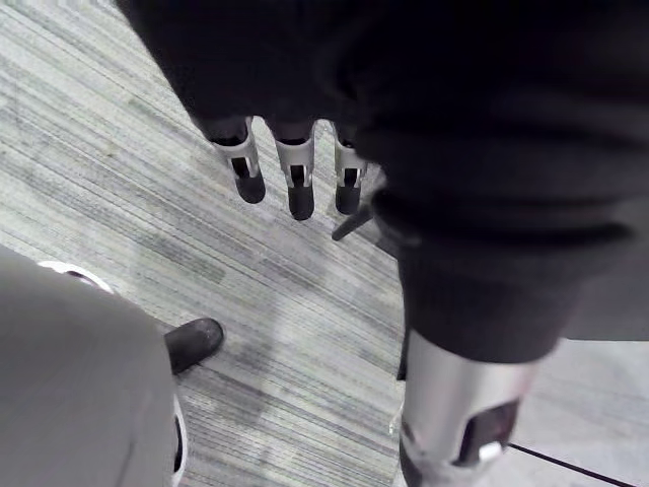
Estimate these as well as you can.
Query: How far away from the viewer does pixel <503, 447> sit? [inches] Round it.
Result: 3 inches, roughly.
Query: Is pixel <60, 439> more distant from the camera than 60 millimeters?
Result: Yes
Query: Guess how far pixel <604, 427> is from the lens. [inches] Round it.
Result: Approximately 18 inches.
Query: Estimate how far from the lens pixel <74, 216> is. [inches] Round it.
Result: It's about 19 inches away.
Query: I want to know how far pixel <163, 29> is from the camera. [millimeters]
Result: Looks like 70 millimeters.
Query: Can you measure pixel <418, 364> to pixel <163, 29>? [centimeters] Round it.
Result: It's about 10 centimeters.
